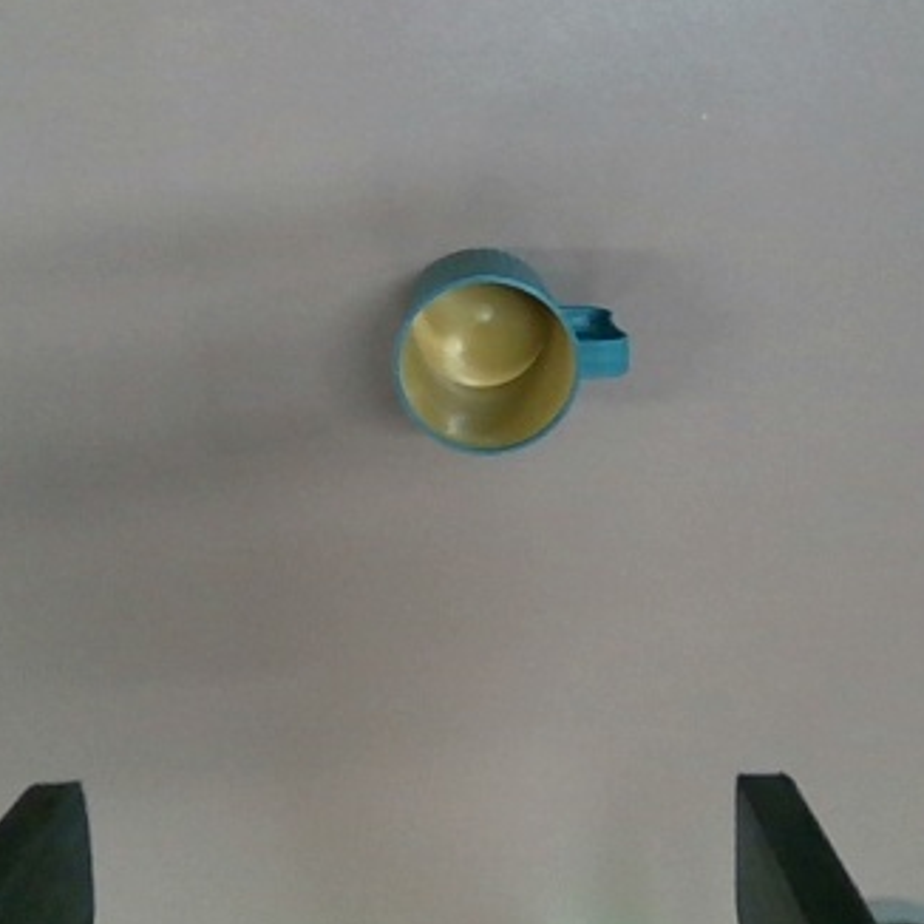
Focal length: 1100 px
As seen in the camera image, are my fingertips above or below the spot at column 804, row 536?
below

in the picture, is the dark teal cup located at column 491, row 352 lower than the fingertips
no

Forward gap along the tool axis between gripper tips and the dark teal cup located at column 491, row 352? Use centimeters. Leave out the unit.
41.7

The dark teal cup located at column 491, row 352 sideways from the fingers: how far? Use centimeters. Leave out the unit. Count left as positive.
-1.8

